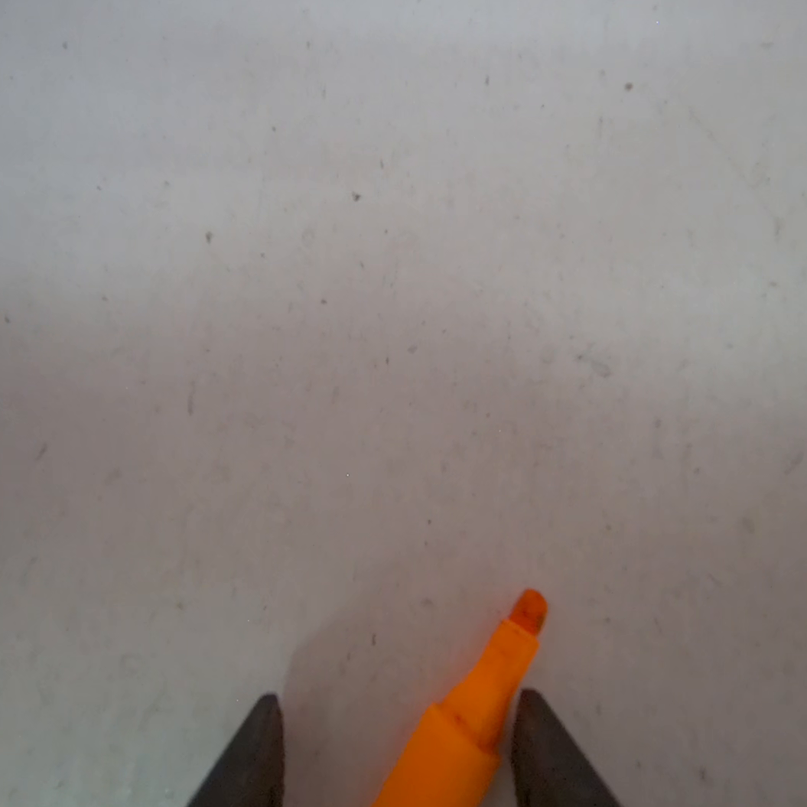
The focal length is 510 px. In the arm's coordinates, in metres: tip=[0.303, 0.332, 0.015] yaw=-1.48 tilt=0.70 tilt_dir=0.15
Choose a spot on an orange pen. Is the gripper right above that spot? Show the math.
Orange pen: at (448, 772)
Where the gripper would land: (399, 710)
Gap right in the picture ≈ 0.009 m
Gap up in the picture ≈ -0.006 m
Picture right, in the arm's axes = (cos(yaw), sin(yaw)) = (cos(-1.48), sin(-1.48)) = (0.091, -0.996)
Picture up, in the arm's axes = (-sin(yaw), cos(yaw)) = (0.996, 0.091)
Move = gap right · picture right + gap up · picture up = 0.009 · (0.091, -0.996) + (-0.006) · (0.996, 0.091) = (-0.005, -0.010) m
Target = tip + move = (0.303, 0.332) + (-0.005, -0.010) = (0.298, 0.322) m
Length of the move = √((-0.005)² + (-0.010)²) = 0.011 m
Lined up (within 0.02 m)? 0.011 < 0.02, so yes
